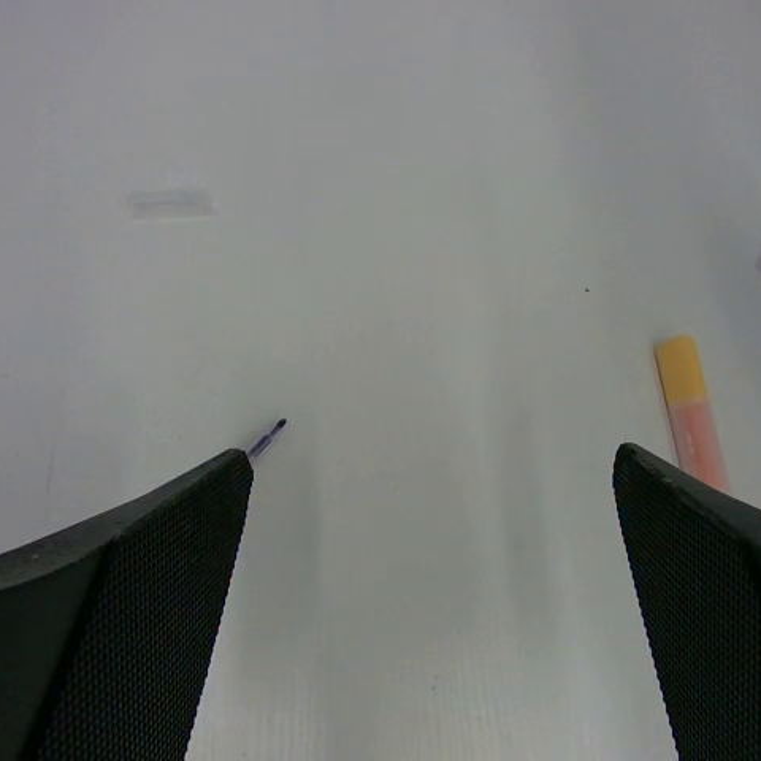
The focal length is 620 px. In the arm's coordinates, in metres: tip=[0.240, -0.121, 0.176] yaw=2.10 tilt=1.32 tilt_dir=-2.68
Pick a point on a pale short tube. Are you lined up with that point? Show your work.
Pale short tube: pixel (172, 203)
Going straight down, the gripper lands at: (338, 563)
Offset right in the picture ≈ -0.106 m
Offset up in the picture ≈ 0.191 m
Picture right, in the arm's axes = (cos(yaw), sin(yaw)) = (cos(2.10), sin(2.10)) = (-0.505, 0.863)
Picture up, in the arm's axes = (-sin(yaw), cos(yaw)) = (-0.863, -0.505)
Move = offset right × picture right + offset up × picture up = -0.106 × (-0.505, 0.863) + 0.191 × (-0.863, -0.505) = (-0.111, -0.188) m
New position = tip + move = (0.240, -0.121) + (-0.111, -0.188) = (0.129, -0.309) m
Length of the move = √((-0.111)² + (-0.188)²) = 0.218 m
Lined up (within 0.02 m)? 0.218 ≥ 0.02, so no
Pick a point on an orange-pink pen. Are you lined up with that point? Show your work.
Orange-pink pen: pixel (688, 409)
Going straight down, the gripper lands at: (338, 563)
Offset right in the picture ≈ 0.200 m
Offset up in the picture ≈ 0.094 m
Picture right, in the arm's axes = (cos(yaw), sin(yaw)) = (cos(2.10), sin(2.10)) = (-0.505, 0.863)
Picture up, in the arm's axes = (-sin(yaw), cos(yaw)) = (-0.863, -0.505)
Move = offset right × picture right + offset up × picture up = 0.200 × (-0.505, 0.863) + 0.094 × (-0.863, -0.505) = (-0.182, 0.125) m
New position = tip + move = (0.240, -0.121) + (-0.182, 0.125) = (0.058, 0.004) m
Length of the move = √((-0.182)² + 0.125²) = 0.221 m
Lined up (within 0.02 m)? 0.221 ≥ 0.02, so no
